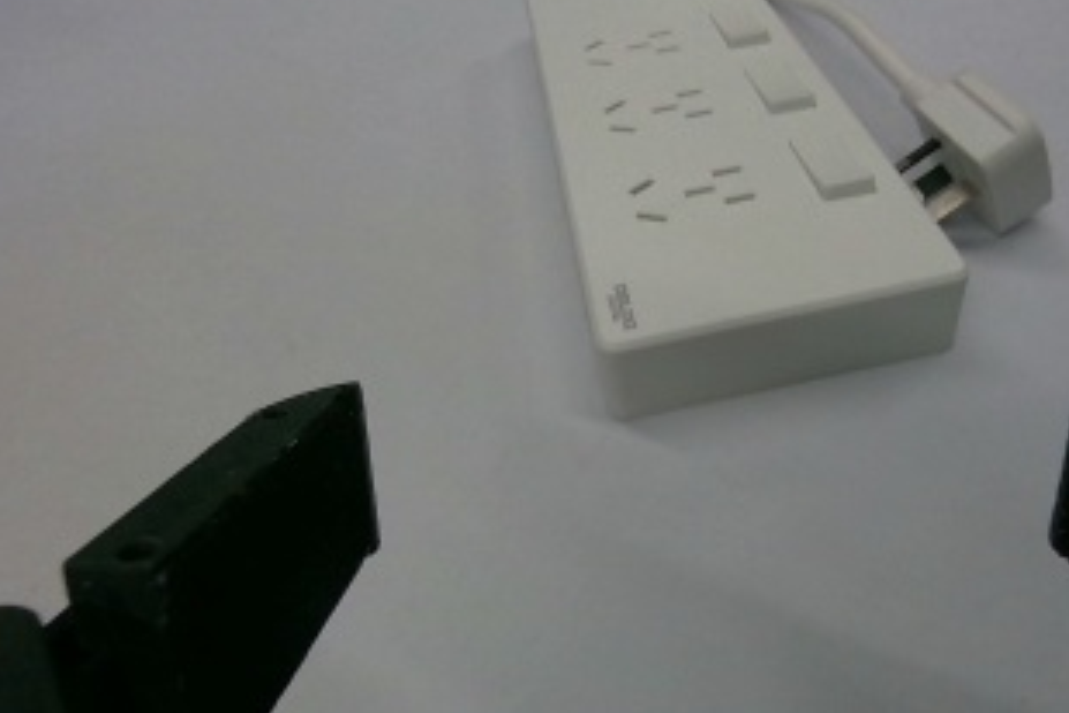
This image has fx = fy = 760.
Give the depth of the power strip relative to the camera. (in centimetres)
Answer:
17.3
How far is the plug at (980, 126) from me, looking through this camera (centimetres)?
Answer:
18.9
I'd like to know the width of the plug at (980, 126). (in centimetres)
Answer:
2.3
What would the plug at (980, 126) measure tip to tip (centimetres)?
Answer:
4.0
